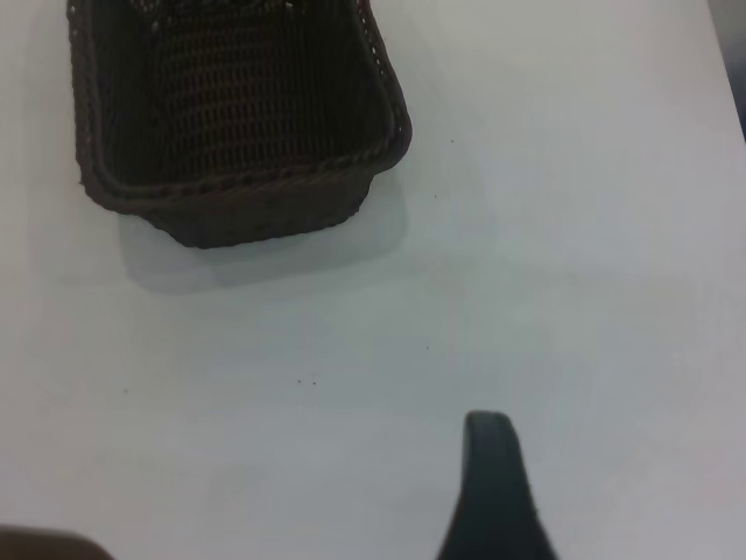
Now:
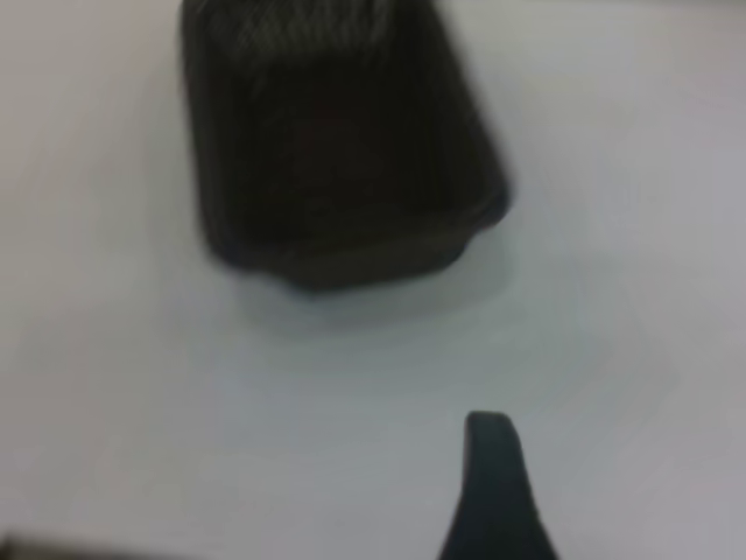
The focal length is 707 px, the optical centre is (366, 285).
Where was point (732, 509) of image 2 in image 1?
[603, 454]
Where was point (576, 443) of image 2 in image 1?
[459, 397]
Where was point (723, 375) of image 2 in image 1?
[594, 330]
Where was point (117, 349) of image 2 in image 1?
out of view
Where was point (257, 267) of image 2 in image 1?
[133, 214]
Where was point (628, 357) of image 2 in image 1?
[508, 315]
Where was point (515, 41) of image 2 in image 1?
[405, 19]
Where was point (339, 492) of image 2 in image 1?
[222, 452]
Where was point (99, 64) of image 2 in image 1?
out of view
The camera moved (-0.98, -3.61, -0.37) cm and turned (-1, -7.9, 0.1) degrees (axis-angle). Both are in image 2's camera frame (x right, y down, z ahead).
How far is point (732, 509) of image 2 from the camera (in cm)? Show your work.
Match in image 1: (603, 454)
Lens distortion: small
Without the rotation = (603, 454) rotated by (1, 7.9, -0.1) degrees = (716, 450)
Disparity in y = 450 - 509 = -59 px
Pixels from centre = 450 - 285 = 165 px
Depth = (focal length * move down - pixels from centre * move ahead) / disparity = (707 * (-3.61) - 165 * (-0.37)) / (-59) = (-2552.27 - (-61.05)) / (-59) = -2491.22 / (-59) = 42.2 cm
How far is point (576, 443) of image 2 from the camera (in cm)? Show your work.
Match in image 1: (459, 397)
Lens distortion: small
Without the rotation = (459, 397) rotated by (1, 7.9, -0.1) degrees = (560, 387)
Disparity in y = 387 - 443 = -56 px
Pixels from centre = 387 - 285 = 102 px
Depth = (focal length * move down - pixels from centre * move ahead) / disparity = (707 * (-3.61) - 102 * (-0.37)) / (-56) = (-2552.27 - (-37.74)) / (-56) = -2514.53 / (-56) = 44.9 cm
